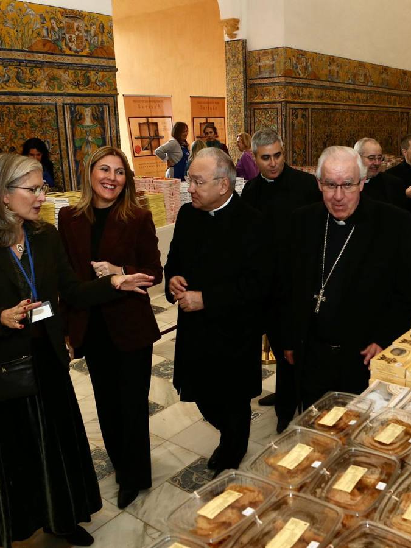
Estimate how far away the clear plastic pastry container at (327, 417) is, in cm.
197.3
